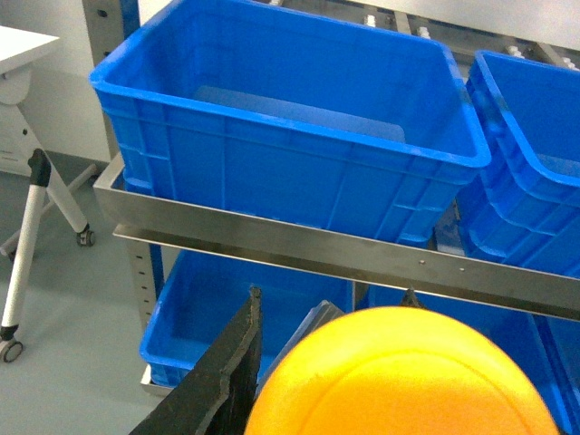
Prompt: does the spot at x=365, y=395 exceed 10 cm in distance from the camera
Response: no

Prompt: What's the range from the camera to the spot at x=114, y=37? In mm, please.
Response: around 463 mm

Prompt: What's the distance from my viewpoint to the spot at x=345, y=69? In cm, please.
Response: around 61.3 cm

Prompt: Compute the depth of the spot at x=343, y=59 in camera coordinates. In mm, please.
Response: around 602 mm

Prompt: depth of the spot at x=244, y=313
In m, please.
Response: around 0.088 m

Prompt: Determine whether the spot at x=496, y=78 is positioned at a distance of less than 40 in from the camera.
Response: yes

